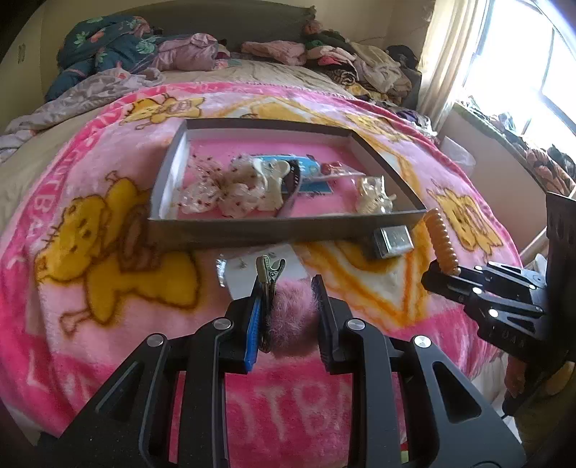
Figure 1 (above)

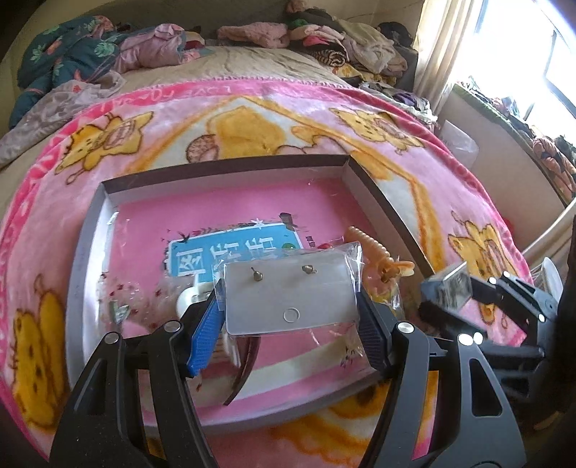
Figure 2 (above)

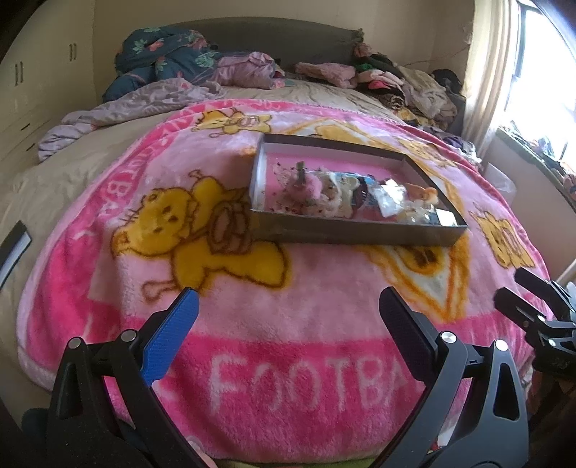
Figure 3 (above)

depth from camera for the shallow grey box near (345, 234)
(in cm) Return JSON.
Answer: {"estimate_cm": 23.0}
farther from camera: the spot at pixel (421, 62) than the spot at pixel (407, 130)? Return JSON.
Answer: {"estimate": true}
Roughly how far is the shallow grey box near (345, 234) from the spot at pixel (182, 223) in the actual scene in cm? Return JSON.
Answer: {"estimate_cm": 18.6}
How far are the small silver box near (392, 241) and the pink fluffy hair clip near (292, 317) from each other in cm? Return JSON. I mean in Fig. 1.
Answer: {"estimate_cm": 17.2}
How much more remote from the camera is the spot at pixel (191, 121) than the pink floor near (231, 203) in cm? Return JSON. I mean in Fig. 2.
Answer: {"estimate_cm": 9.7}
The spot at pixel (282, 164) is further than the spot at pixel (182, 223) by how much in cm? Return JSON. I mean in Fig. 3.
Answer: {"estimate_cm": 12.0}
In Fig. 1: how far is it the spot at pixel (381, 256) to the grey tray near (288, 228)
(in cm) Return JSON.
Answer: {"estimate_cm": 11.2}
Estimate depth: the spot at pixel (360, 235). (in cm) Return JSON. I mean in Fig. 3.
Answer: {"estimate_cm": 23.3}
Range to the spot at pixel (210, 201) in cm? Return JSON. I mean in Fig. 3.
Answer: {"estimate_cm": 27.3}
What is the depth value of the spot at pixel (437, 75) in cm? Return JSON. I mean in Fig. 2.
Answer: {"estimate_cm": 103.0}
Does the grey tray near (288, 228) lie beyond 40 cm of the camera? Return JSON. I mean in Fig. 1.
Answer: {"estimate": false}
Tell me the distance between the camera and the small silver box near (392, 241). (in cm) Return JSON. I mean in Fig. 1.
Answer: {"estimate_cm": 22.1}
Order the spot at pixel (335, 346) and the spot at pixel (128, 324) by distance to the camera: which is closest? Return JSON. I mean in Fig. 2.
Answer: {"estimate": "spot at pixel (128, 324)"}
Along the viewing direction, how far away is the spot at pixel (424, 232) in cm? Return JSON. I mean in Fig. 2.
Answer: {"estimate_cm": 25.0}
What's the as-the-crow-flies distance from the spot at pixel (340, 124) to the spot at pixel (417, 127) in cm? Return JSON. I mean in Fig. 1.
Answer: {"estimate_cm": 108.7}
